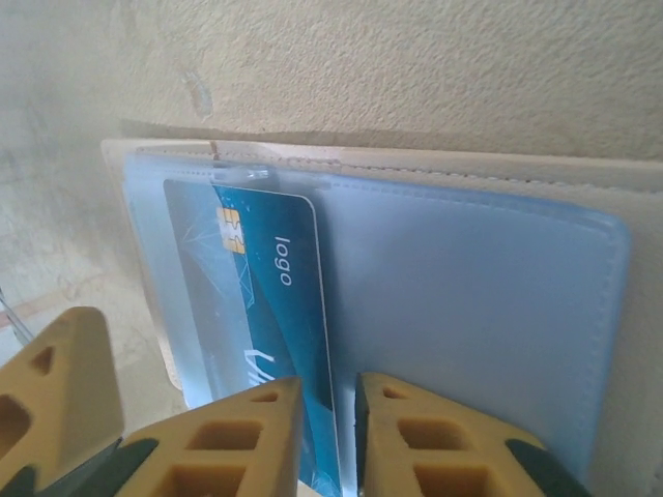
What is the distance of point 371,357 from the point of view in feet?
0.289

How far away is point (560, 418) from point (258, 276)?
0.220 ft

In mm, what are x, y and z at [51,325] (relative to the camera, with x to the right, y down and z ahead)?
(-69, 20, 100)

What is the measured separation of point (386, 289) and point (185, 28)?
8.2 centimetres

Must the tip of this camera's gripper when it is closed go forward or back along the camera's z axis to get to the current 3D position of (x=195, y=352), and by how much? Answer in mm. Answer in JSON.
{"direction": "forward", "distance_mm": 45}

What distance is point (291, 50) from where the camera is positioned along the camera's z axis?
0.268 ft

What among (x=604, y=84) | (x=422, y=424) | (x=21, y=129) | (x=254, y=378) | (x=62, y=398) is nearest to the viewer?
(x=604, y=84)

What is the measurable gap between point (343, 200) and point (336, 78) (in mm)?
23

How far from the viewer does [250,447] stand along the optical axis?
73mm

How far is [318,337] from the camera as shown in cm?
9.3

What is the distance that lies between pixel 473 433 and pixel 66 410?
0.088 m

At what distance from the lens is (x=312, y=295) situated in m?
0.089

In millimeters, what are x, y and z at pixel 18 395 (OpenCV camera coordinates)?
(-70, 34, 91)

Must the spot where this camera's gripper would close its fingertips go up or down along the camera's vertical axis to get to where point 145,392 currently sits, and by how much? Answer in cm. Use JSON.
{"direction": "down", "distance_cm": 5.3}

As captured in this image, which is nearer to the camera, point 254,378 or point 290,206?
point 290,206

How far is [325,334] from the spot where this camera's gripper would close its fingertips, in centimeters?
1.4

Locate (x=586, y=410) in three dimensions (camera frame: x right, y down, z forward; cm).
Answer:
(4.0, 2.6, 6.3)

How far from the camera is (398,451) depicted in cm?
6.1

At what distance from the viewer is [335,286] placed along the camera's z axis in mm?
86

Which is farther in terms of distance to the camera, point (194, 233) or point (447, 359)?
point (194, 233)

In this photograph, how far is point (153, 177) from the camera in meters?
0.117

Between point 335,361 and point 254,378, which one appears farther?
point 254,378

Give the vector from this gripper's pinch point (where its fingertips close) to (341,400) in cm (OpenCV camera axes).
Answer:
(0.2, 0.3, 0.4)

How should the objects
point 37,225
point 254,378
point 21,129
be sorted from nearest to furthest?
1. point 254,378
2. point 21,129
3. point 37,225

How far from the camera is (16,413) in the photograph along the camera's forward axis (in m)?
0.094

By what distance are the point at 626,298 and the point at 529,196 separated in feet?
0.063

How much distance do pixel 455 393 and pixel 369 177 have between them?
0.146 feet
